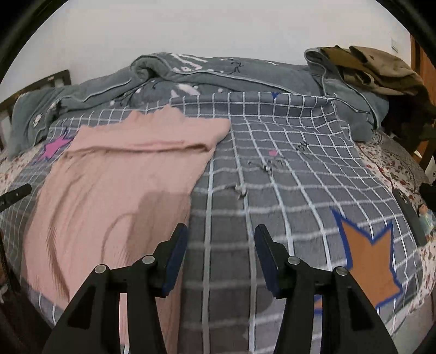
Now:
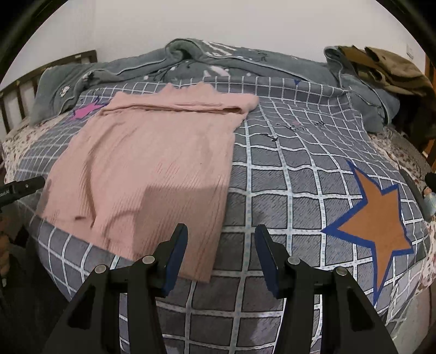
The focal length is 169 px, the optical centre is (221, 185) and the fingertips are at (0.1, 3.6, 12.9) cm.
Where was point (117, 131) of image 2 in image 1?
[78, 184]
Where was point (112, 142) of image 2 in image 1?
[73, 200]
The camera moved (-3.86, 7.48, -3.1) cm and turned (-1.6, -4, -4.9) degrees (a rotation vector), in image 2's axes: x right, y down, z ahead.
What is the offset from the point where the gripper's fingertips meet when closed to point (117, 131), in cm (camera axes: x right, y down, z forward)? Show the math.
Match in image 1: (78, 184)
Lens distortion: too large to triangulate
Depth by eye ≈ 22.6 cm
Right of the camera ≈ -16.8 cm
Down from the camera ≈ -8.9 cm
Offset = (right, down, depth) − fingertips = (-16.8, -8.9, 22.6) − (0.1, 3.6, 12.9) = (-16.9, -12.5, 9.7) cm
Between the fingers? no
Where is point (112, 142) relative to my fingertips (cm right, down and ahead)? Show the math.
Match in image 1: (73, 200)
Lens distortion: too large to triangulate
Depth by eye ≈ 20.3 cm
Right of the camera ≈ -15.8 cm
Down from the camera ≈ -6.3 cm
Offset = (right, down, depth) − fingertips = (-15.8, -6.3, 20.3) − (0.1, 3.6, 12.9) = (-15.9, -9.9, 7.4) cm
Between the fingers? no
